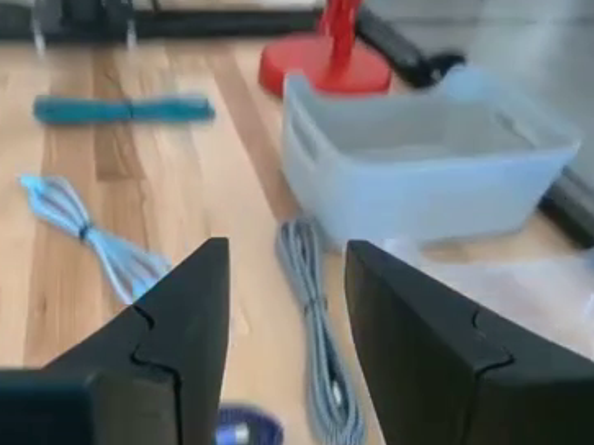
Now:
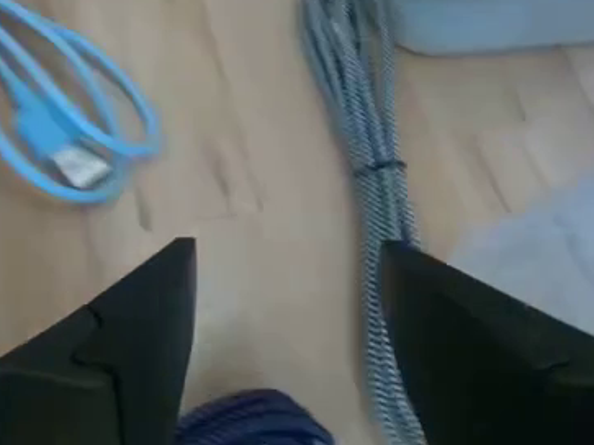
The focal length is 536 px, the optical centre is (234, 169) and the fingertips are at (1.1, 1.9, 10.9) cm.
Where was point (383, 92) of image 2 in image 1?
[316, 270]
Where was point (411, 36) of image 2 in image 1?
[337, 244]
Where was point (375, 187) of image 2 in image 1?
[311, 313]
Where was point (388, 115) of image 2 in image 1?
[317, 279]
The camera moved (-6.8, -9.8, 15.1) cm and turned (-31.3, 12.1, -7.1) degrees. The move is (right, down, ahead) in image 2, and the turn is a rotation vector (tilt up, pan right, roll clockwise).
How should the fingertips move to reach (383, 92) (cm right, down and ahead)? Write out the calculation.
In image 1: (316, 270)
Lens distortion: small
Without the rotation = (316, 270) rotated by (31.3, -12.1, 7.1) degrees = (206, -30)
Parallax in x = 206 - 383 = -177 px
Pixels from centre = 206 - 234 = -28 px
Depth = (focal length × move right - pixels from centre × move ahead) / parallax = (536 × (-6.8) - (-28) × 15.1) / (-177) = (-3644.8 - (-422.8)) / (-177) = -3222 / (-177) = 18.2 cm
Right of the camera = (x - centre x) × depth / focal length = (383 - 234) × 18.2 / 536 = 5.1 cm
Down from the camera = (y - centre y) × depth / focal length = (92 - 169) × 18.2 / 536 = -2.6 cm
From the fingertips = (right, down, depth) - fingertips = (5.1, -2.6, 18.2) - (1.1, 1.9, 10.9) = (4.0, -4.5, 7.3) cm
If I closed now, would that point be between the fingertips? no
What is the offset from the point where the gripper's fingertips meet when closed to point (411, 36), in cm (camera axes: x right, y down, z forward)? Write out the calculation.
In image 1: (337, 244)
Lens distortion: small
Without the rotation = (337, 244) rotated by (31.3, -12.1, 7.1) degrees = (232, -55)
Parallax in x = 232 - 411 = -179 px
Pixels from centre = 232 - 234 = -2 px
Depth = (focal length × move right - pixels from centre × move ahead) / parallax = (536 × (-6.8) - (-2) × 15.1) / (-179) = (-3644.8 - (-30.2)) / (-179) = -3614.6 / (-179) = 20.2 cm
Right of the camera = (x - centre x) × depth / focal length = (411 - 234) × 20.2 / 536 = 6.7 cm
Down from the camera = (y - centre y) × depth / focal length = (36 - 169) × 20.2 / 536 = -5.0 cm
From the fingertips = (right, down, depth) - fingertips = (6.7, -5.0, 20.2) - (1.1, 1.9, 10.9) = (5.6, -6.9, 9.3) cm
If I closed now, would that point be between the fingertips? no
